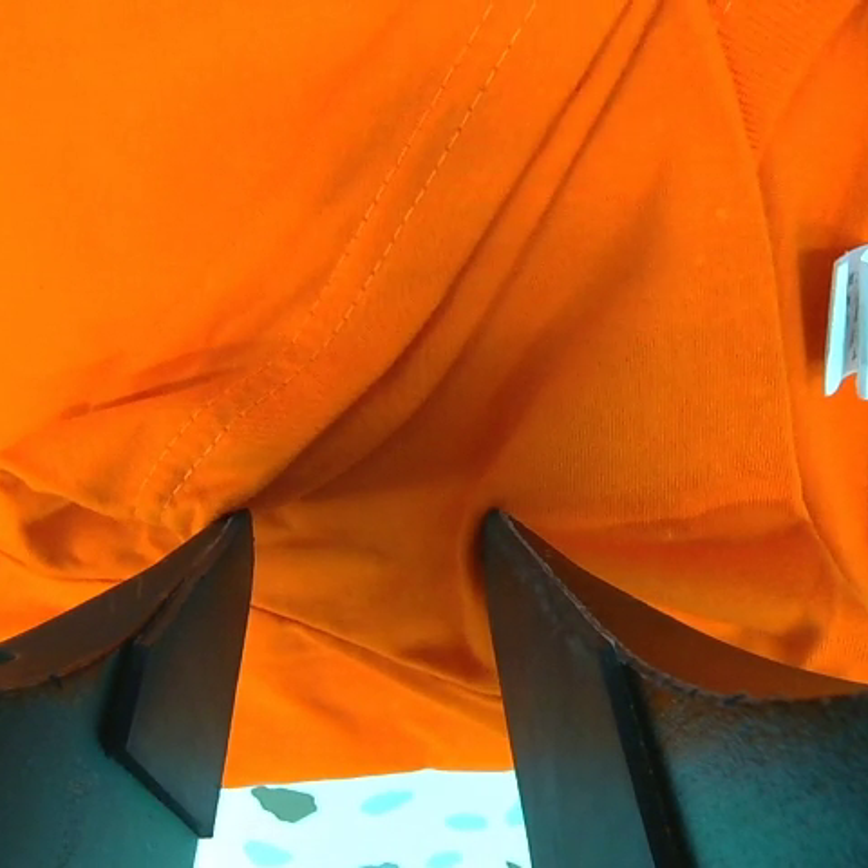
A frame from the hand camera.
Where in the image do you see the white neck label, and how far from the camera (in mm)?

(863, 317), 133 millimetres

